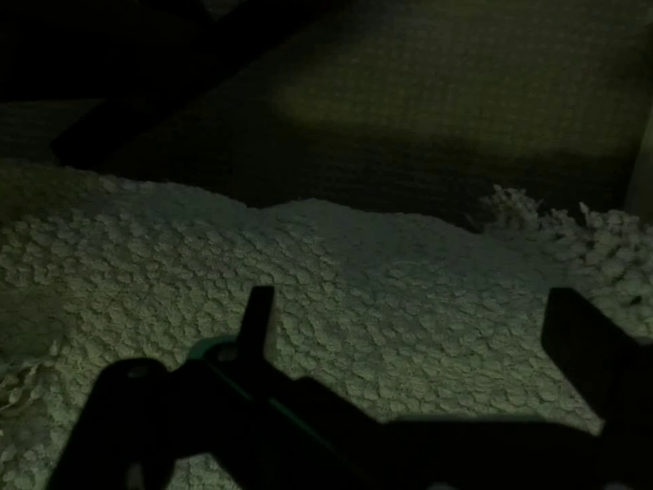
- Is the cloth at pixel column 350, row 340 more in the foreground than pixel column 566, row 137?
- yes
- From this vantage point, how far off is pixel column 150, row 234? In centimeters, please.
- 41.3 cm
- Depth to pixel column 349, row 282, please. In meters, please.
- 0.392 m
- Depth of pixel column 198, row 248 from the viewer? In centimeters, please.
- 40.5 cm
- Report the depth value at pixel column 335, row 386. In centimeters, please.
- 32.8 cm
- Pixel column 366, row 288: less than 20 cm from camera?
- no
